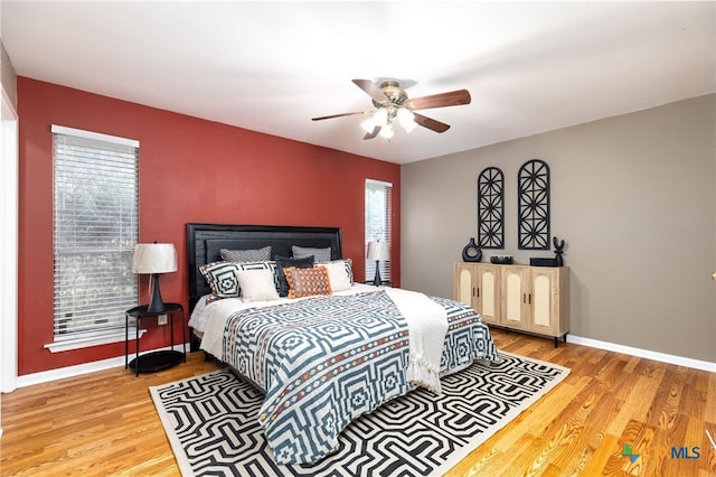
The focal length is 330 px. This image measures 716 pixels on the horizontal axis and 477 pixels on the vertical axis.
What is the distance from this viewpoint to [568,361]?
338cm

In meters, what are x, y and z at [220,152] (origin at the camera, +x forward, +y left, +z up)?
(3.88, 1.60, 1.00)

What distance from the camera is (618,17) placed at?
2023mm

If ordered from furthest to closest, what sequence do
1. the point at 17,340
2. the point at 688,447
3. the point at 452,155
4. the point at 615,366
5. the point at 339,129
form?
1. the point at 452,155
2. the point at 339,129
3. the point at 615,366
4. the point at 17,340
5. the point at 688,447

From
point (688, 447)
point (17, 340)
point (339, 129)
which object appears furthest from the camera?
point (339, 129)

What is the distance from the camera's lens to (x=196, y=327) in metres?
3.37

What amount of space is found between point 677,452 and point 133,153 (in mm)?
4805

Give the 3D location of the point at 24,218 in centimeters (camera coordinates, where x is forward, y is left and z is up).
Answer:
(277, 279, 16)

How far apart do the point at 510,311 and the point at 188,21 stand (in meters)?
4.29

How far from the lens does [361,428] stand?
7.10 feet

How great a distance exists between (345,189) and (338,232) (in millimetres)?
681

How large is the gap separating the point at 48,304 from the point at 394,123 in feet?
12.5

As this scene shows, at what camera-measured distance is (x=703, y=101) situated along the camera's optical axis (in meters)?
3.14

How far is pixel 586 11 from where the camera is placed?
6.48ft

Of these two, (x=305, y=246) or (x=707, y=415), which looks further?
(x=305, y=246)

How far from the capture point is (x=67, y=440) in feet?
6.71

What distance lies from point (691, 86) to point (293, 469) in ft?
14.3

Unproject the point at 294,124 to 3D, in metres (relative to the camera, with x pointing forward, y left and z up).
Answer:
(3.91, 0.74, 1.34)

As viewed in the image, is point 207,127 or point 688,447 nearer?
point 688,447

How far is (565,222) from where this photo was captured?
405 centimetres

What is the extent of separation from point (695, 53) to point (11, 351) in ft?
18.7

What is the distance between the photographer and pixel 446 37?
2217 mm
